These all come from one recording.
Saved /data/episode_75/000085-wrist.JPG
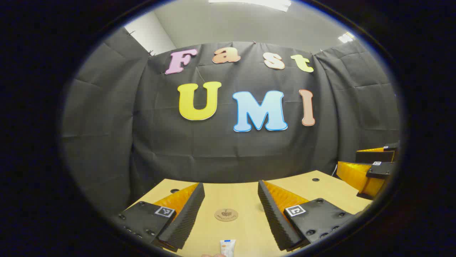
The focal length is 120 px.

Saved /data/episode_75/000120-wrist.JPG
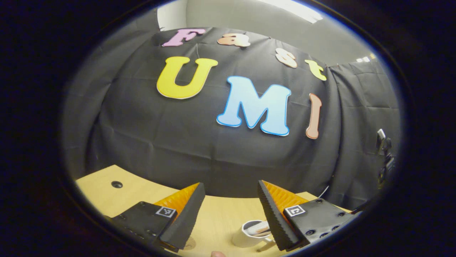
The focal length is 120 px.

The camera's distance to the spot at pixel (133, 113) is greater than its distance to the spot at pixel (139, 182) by 4.6 in.
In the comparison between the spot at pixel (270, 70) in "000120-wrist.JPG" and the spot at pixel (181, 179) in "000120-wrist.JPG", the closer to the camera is the spot at pixel (181, 179) in "000120-wrist.JPG".
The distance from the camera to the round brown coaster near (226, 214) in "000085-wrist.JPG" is 13.6 in.
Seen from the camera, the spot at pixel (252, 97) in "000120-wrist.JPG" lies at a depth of 23.9 in.
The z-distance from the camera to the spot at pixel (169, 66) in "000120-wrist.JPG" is 21.6 in.
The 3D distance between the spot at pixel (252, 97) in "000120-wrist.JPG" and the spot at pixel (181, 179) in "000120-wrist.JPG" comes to 24.9 in.
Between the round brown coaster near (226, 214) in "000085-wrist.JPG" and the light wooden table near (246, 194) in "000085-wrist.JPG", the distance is 8.1 in.
